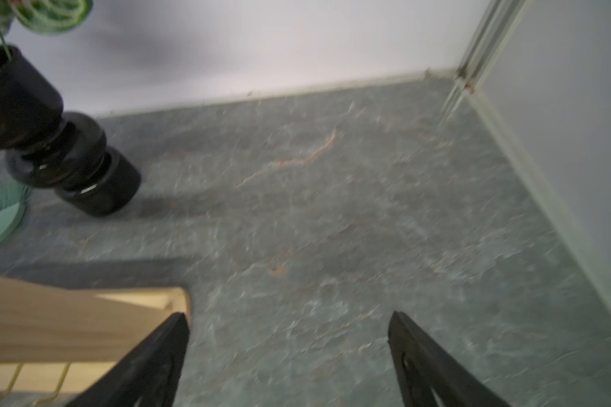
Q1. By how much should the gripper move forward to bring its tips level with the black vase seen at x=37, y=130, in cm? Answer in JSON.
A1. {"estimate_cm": 17.0}

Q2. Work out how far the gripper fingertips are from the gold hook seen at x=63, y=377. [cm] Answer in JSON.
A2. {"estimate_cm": 27.1}

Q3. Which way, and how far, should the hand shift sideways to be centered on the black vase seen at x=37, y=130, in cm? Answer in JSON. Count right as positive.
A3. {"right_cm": -25.3}

